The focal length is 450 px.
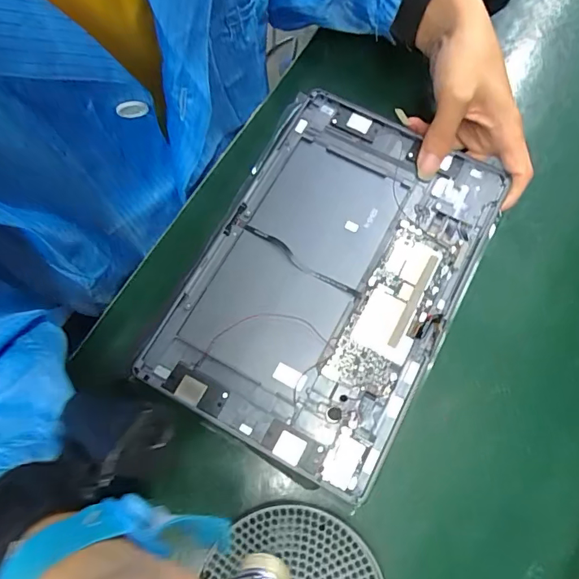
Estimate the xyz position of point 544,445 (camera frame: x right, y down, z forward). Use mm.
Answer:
(171, 105, 301)

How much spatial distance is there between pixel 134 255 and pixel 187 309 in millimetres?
102

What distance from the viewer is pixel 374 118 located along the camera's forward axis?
13.79 inches

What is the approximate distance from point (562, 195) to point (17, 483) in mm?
413

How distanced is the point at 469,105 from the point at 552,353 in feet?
0.612

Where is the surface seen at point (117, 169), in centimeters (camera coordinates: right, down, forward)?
(-12.4, -8.6, 32.8)

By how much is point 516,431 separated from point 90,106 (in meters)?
0.343

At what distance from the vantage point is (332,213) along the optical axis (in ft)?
1.094

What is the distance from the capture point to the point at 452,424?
0.307 meters

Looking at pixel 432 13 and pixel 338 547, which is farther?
pixel 432 13

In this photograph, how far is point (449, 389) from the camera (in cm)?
31.3

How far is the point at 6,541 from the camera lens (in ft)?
0.547

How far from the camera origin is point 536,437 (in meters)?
0.303

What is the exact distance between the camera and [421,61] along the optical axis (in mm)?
411

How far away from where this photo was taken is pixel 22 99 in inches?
8.89

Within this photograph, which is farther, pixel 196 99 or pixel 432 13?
pixel 432 13

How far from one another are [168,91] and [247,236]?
104 mm

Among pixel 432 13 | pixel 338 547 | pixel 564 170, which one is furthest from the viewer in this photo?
pixel 564 170

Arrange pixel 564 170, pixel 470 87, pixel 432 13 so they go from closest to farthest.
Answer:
pixel 470 87 < pixel 432 13 < pixel 564 170

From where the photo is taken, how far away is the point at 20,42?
196 mm

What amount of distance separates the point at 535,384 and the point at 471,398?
4.8 centimetres

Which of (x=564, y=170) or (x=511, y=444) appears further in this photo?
(x=564, y=170)

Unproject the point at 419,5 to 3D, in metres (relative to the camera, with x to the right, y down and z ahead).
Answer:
(0.097, -0.211, 0.340)
